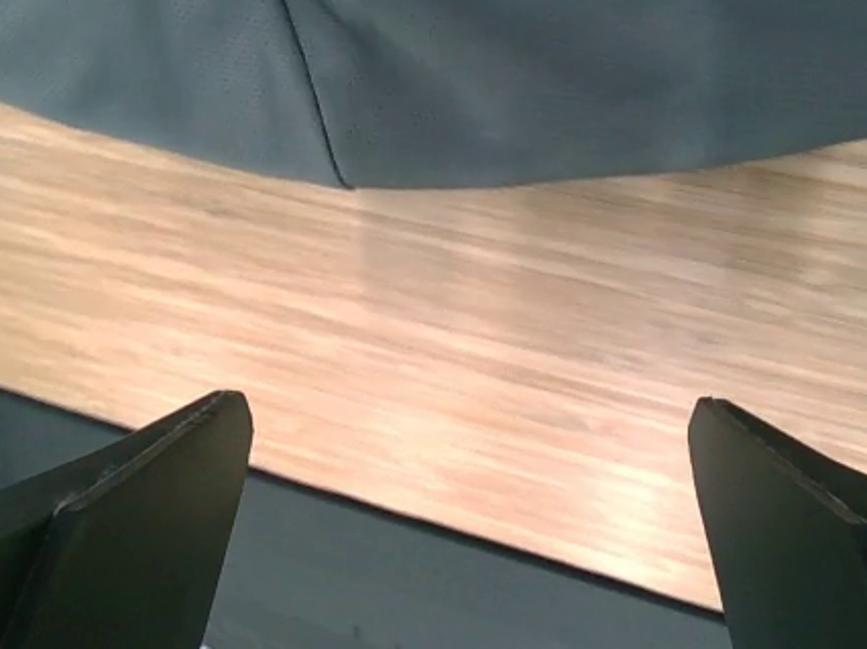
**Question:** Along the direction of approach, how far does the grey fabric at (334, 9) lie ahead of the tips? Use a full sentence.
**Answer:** Ignoring sideways offset, the grey fabric at (334, 9) is ahead of the fingertips along the tool axis by 7.5 centimetres.

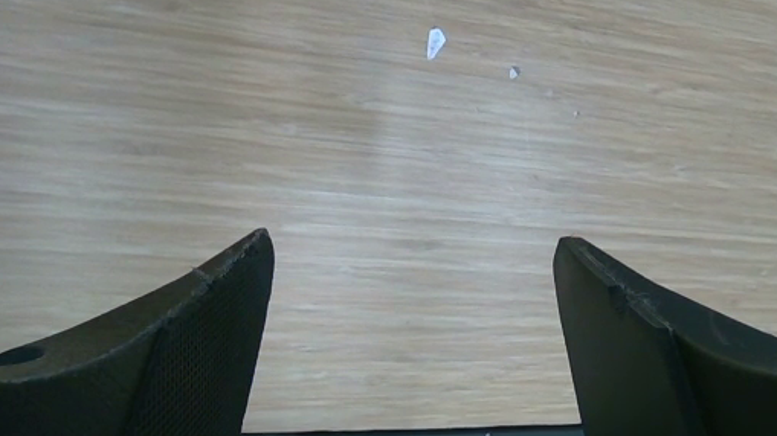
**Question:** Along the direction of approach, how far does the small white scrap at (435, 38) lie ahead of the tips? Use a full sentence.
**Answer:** Ignoring sideways offset, the small white scrap at (435, 38) is ahead of the fingertips along the tool axis by 17.1 centimetres.

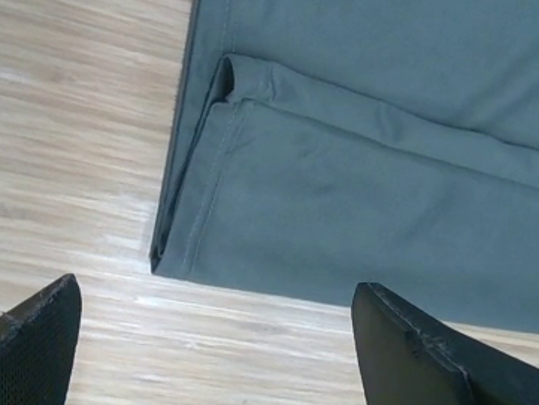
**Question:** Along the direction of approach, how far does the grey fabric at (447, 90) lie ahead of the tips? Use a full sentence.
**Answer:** Ignoring sideways offset, the grey fabric at (447, 90) is ahead of the fingertips along the tool axis by 16.9 centimetres.

